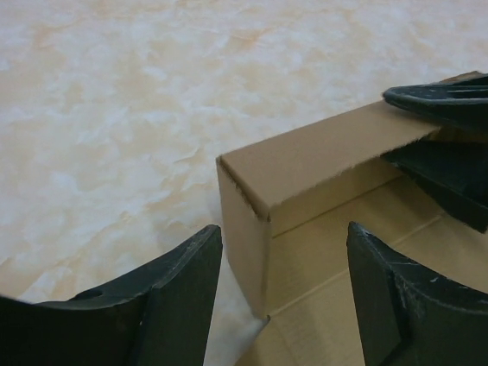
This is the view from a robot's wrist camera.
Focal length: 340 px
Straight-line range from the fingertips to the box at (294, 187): 21 millimetres.
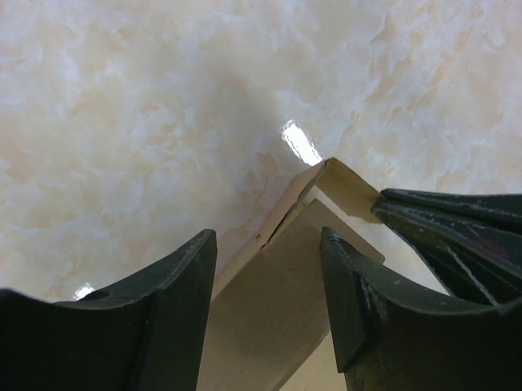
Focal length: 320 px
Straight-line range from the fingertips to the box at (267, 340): 49 millimetres.
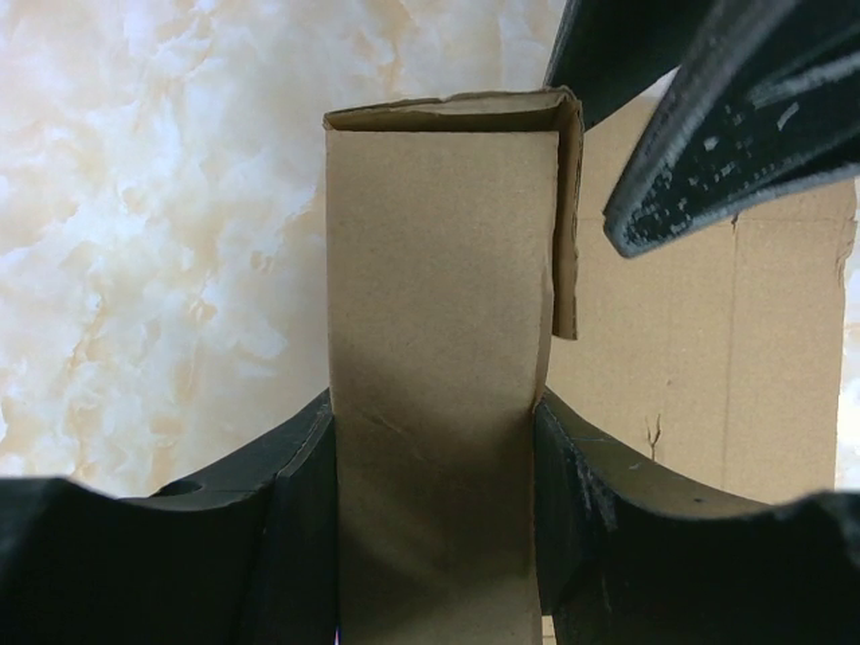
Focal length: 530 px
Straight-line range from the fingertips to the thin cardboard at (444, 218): 57 millimetres.
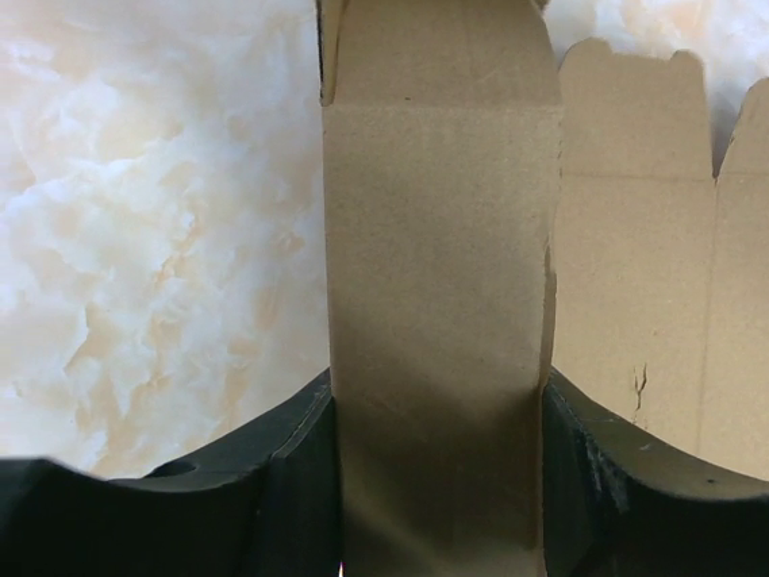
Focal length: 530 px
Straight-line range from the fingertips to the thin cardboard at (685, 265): 118 millimetres.
